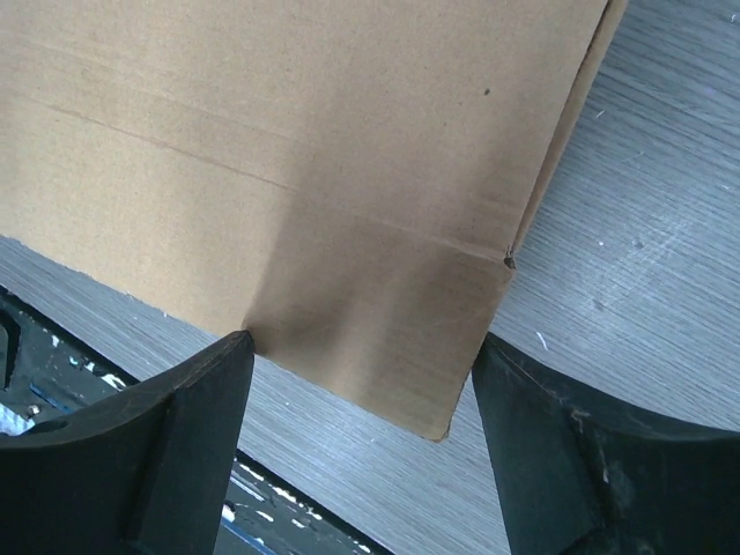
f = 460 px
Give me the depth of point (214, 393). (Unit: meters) 0.113 m
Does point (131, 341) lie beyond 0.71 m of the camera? no
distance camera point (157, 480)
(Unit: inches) 3.3 in
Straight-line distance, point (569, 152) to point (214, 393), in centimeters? 15.7 cm
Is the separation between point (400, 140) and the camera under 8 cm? no
